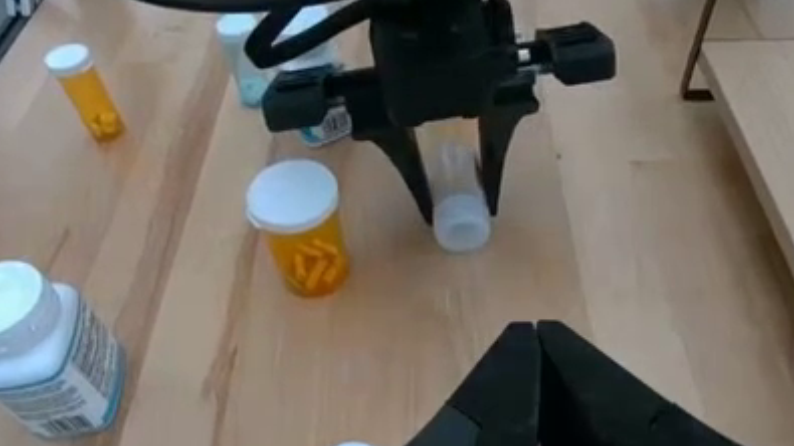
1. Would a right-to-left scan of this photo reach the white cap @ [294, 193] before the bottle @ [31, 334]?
Yes.
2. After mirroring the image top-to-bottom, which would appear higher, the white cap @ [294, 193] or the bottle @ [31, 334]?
The bottle.
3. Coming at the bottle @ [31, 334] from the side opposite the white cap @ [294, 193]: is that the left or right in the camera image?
Left.
